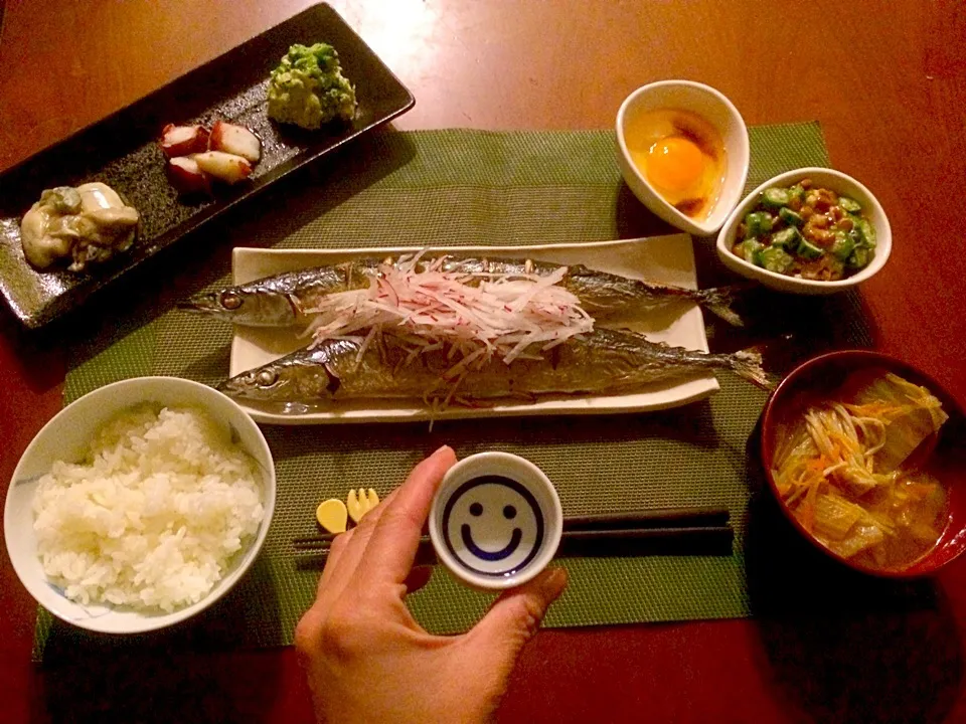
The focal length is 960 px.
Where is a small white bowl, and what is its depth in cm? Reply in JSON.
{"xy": [794, 282], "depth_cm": 48.9}
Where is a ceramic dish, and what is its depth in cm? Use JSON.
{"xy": [591, 254], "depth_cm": 52.7}
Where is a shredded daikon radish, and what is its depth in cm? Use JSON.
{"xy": [455, 312], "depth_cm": 48.5}
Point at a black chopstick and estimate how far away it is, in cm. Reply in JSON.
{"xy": [604, 543], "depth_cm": 47.2}
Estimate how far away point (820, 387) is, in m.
0.464
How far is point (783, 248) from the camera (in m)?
0.500
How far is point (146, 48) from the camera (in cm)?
57.7
